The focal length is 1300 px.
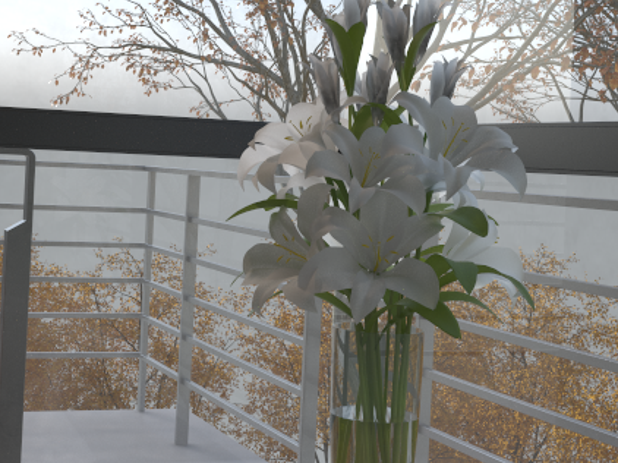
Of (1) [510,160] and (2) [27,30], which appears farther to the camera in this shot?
(2) [27,30]

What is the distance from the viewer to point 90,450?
8.31 m

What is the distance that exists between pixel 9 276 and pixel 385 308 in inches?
40.1

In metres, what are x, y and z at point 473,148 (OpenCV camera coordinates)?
(0.24, -0.12, 1.92)

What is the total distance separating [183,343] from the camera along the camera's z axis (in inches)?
351

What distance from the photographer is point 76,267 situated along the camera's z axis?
5403mm

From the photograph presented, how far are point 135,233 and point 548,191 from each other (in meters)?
1.85

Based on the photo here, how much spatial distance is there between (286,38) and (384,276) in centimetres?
2139

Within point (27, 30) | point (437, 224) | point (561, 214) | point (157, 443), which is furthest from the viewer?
point (157, 443)

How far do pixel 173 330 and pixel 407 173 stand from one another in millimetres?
6893

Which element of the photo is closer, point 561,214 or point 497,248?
point 497,248

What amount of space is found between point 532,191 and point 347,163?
2.72 m

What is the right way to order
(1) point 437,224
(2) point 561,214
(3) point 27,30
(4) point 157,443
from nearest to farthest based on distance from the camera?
(1) point 437,224, (2) point 561,214, (3) point 27,30, (4) point 157,443

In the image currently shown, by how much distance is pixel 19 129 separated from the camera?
2.92m

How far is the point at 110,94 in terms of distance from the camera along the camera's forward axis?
17.9 feet

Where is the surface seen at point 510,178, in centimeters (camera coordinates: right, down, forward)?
(28, -8, 186)

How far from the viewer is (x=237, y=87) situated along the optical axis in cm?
578

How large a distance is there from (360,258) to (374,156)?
0.15 meters

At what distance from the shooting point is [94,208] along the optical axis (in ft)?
29.4

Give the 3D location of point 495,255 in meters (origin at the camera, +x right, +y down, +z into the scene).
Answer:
(0.28, 0.04, 1.99)

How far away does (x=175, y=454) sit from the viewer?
8307 millimetres

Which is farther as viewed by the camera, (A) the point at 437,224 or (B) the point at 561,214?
(B) the point at 561,214

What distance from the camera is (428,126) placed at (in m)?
1.90
